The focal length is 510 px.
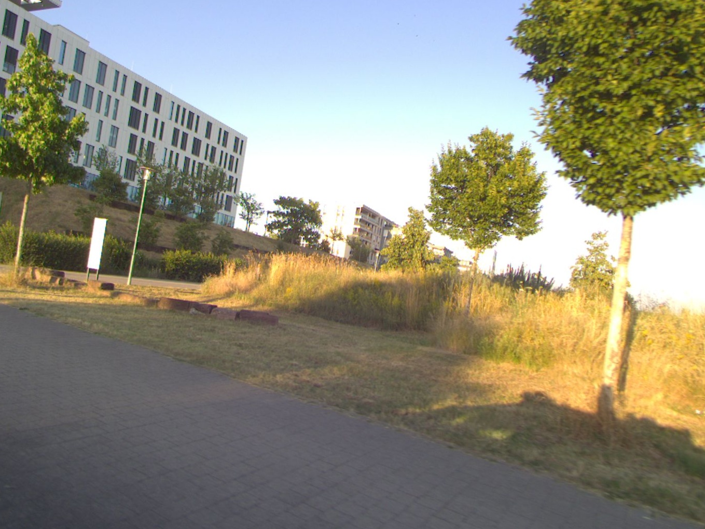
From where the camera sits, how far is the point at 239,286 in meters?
17.2

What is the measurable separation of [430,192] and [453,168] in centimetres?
89

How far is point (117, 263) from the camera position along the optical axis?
78.2 ft

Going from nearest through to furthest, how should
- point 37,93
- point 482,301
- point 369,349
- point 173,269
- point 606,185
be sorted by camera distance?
point 606,185 < point 369,349 < point 37,93 < point 482,301 < point 173,269

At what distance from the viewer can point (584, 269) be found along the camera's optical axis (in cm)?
3332

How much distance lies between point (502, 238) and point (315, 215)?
5237 centimetres

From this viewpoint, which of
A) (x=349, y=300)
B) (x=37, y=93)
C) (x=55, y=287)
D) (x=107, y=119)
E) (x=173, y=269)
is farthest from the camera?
(x=107, y=119)

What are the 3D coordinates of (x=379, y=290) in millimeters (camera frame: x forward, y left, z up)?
(18773, -978, -940)

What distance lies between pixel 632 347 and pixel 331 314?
8.91m

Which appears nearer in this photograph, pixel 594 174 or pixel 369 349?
pixel 594 174

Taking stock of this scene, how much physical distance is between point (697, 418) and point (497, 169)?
8772 millimetres

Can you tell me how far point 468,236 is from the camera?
14.8m

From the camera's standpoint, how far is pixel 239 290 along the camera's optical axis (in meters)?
16.6

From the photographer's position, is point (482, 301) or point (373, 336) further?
point (482, 301)

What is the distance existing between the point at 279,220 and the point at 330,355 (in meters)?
71.9

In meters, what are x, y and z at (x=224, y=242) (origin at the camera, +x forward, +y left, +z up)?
(41.84, 10.65, 1.74)

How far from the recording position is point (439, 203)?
15017mm

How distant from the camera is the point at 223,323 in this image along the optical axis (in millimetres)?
10902

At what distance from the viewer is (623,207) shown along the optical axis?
5.43 m

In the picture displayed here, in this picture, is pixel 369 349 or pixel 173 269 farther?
pixel 173 269

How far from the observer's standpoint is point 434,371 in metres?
7.90

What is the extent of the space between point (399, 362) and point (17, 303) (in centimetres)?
691

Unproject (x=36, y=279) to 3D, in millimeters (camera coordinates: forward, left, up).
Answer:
(13586, 8714, -397)
